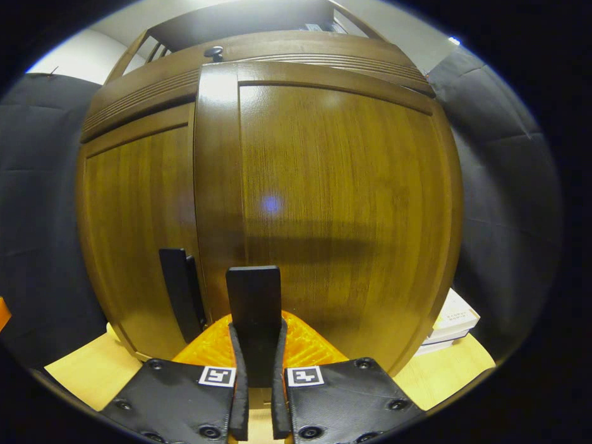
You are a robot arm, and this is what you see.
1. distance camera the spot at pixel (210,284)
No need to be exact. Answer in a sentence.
The spot at pixel (210,284) sits about 177 mm away.
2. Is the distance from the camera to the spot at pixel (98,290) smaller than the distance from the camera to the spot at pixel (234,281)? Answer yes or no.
No.
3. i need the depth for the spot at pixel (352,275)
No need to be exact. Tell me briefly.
About 201 mm.
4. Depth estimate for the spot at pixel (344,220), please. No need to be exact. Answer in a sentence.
It's roughly 194 mm from the lens.
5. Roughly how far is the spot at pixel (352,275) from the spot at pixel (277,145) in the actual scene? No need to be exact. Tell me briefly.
~165 mm
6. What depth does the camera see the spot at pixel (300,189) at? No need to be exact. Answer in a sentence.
It's about 187 mm away.
